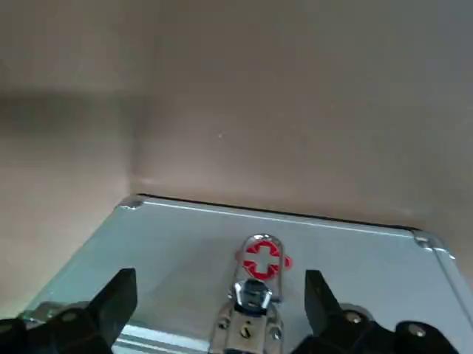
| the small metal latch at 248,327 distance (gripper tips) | 3.2 cm |
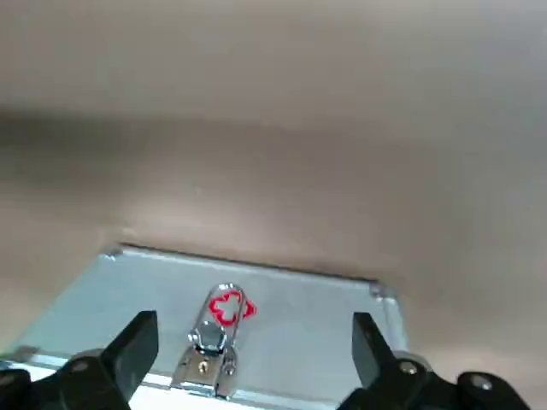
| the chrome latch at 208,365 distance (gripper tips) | 5.0 cm |
